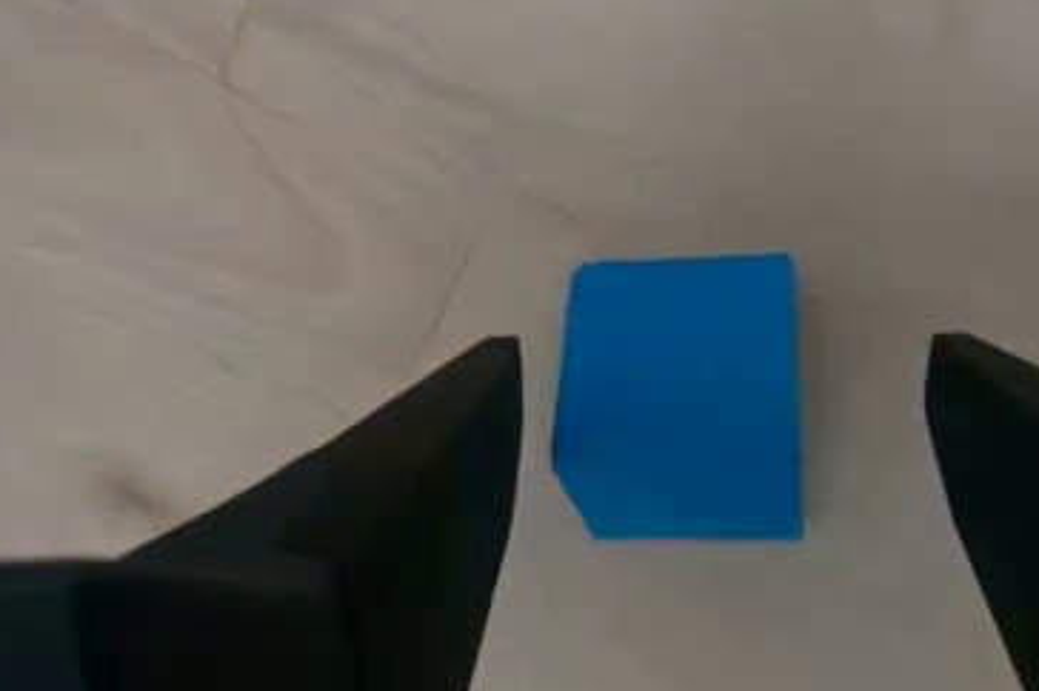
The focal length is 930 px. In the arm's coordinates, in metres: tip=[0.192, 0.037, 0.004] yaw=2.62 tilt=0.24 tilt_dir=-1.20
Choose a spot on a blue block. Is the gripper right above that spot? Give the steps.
Blue block: at (686, 398)
Going straight down, the gripper lands at: (720, 362)
Gap right in the picture ≈ -0.003 m
Gap up in the picture ≈ -0.004 m
Picture right, in the arm's axes = (cos(yaw), sin(yaw)) = (cos(2.62), sin(2.62)) = (-0.867, 0.498)
Picture up, in the arm's axes = (-sin(yaw), cos(yaw)) = (-0.498, -0.867)
Move = gap right × picture right + gap up × picture up = -0.003 × (-0.867, 0.498) + (-0.004) × (-0.498, -0.867) = (0.005, 0.002) m
Target = tip + move = (0.192, 0.037) + (0.005, 0.002) = (0.197, 0.039) m
Distance to move = √(0.005² + 0.002²) = 0.005 m
Lined up (within 0.02 m)? 0.005 < 0.02, so yes
